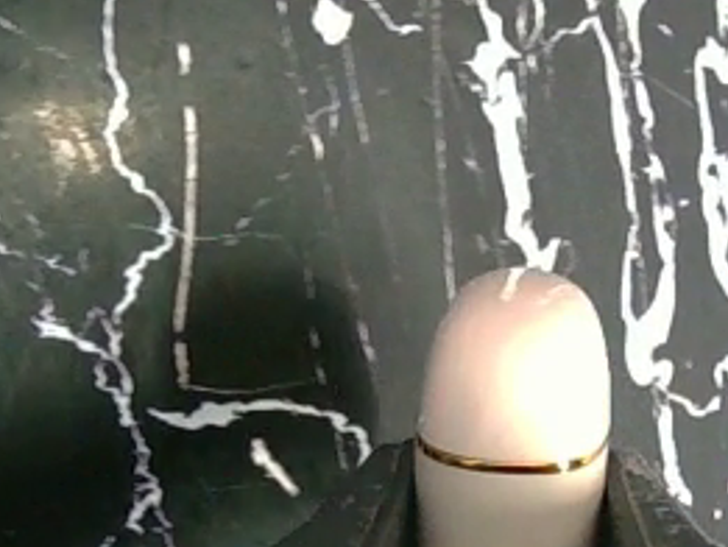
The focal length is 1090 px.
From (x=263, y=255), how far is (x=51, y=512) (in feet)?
0.144

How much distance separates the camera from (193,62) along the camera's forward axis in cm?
14.6

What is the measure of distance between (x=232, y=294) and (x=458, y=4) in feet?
0.212

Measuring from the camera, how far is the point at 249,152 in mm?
153

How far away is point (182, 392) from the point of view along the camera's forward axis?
0.479ft

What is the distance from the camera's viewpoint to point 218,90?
0.149 meters

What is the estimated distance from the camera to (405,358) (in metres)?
0.174

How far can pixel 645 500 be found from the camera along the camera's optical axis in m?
0.114

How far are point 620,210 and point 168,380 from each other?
4.19 inches

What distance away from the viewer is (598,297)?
210mm

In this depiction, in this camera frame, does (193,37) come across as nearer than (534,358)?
No

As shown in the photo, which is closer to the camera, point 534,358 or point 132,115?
point 534,358

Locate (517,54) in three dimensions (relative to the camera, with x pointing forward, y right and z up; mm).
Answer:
(192, 27, 38)

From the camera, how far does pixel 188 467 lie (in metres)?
0.147

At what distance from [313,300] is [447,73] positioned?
46 mm

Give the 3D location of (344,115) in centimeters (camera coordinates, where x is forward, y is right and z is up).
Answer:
(16.4, -0.2, 2.3)

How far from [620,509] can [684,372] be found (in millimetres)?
127

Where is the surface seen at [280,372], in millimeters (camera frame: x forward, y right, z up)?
(157, -11, -14)

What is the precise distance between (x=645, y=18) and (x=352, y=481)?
0.134 m

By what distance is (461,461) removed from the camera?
0.385 ft
